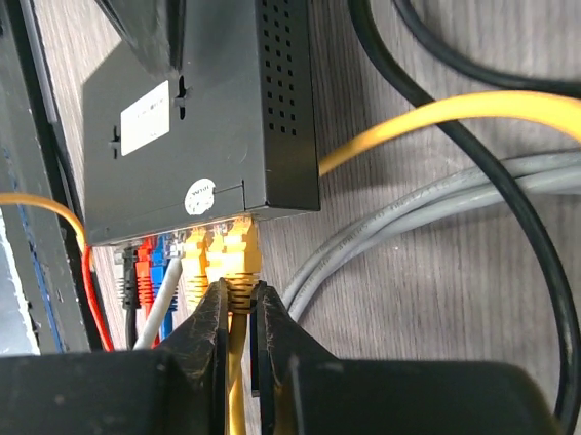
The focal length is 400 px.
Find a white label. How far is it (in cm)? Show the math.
Position in the image: (198, 200)
Edge pixels: (199, 180), (199, 214)
Span in the image = 214 - 180 = 34 px
True span: about 1.2 cm
Distance from the camera = focal length * true span / span in the image = 400 * 1.2 / 34 = 14.1 cm
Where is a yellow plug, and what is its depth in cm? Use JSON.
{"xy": [194, 261], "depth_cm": 15.5}
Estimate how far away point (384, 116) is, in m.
0.164
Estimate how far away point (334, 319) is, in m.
0.206
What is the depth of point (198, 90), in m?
0.144
